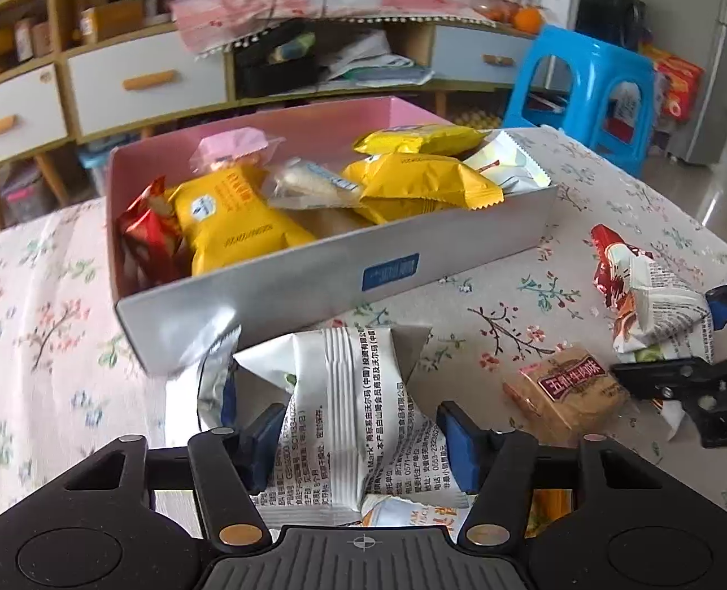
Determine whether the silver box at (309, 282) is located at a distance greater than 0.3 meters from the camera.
no

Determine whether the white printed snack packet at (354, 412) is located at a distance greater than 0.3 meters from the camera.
no

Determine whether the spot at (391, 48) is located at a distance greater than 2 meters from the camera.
no

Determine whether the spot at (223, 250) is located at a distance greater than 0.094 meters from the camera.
yes

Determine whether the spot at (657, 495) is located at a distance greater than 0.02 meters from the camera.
yes

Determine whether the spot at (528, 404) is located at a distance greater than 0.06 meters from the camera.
yes

